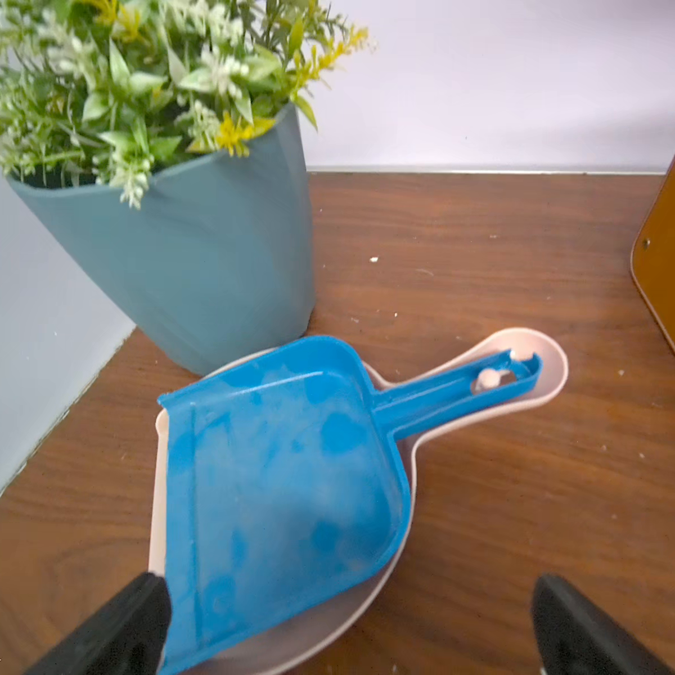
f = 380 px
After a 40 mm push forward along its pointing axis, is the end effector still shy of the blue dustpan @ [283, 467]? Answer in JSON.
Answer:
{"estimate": true}
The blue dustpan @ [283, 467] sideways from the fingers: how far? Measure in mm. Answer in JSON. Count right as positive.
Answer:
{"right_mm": -29}
